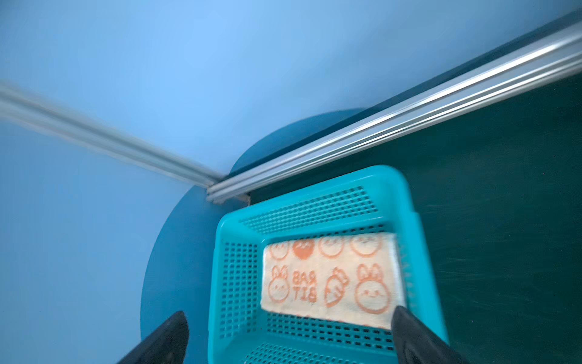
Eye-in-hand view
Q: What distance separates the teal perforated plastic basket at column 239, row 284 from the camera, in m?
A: about 0.418 meters
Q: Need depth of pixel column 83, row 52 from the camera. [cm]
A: about 23.3 centimeters
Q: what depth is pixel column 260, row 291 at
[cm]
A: about 43.5 centimeters
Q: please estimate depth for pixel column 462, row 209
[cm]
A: about 27.3 centimeters
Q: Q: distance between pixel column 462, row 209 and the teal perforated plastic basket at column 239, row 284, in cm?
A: about 39.5 centimeters
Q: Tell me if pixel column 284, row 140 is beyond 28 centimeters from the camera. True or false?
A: true
